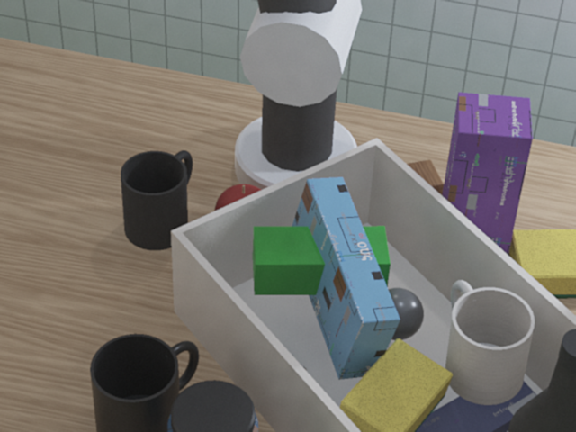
Operator: In this picture, how far from the camera is the mug at pixel <489, 328> in cm? A rough figure will do.
Robot: 132cm.
Operator: how far away is the box at pixel <346, 280> from the camera in this shot
[cm] A rough figure will do.
Robot: 125cm.
Operator: Tell me the distance between the camera and the sponge at pixel <397, 391>. [cm] A rough figure will do.
Robot: 125cm.
Operator: Pick the farther one: the surface at <371, 276> or the surface at <568, 10>.
Robot: The surface at <568, 10>.
